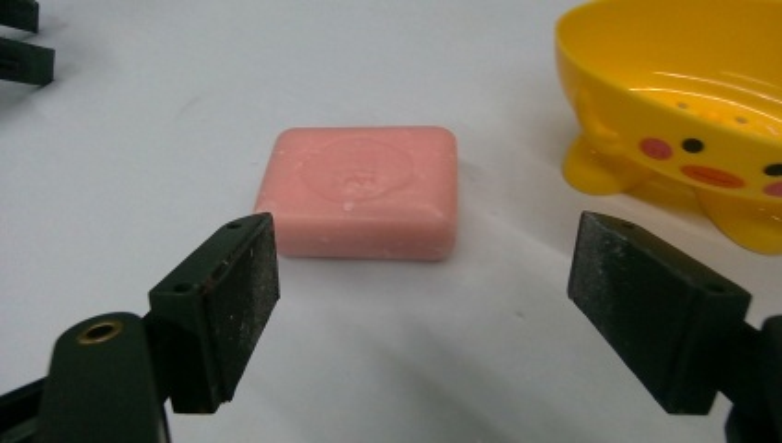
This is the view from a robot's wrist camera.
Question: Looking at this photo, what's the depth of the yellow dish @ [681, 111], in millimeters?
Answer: 114 millimeters

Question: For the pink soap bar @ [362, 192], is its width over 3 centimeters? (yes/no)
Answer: yes

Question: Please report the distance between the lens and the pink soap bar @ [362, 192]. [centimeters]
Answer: 14.8 centimeters

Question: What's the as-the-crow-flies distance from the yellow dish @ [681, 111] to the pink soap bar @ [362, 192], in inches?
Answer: 4.0 inches

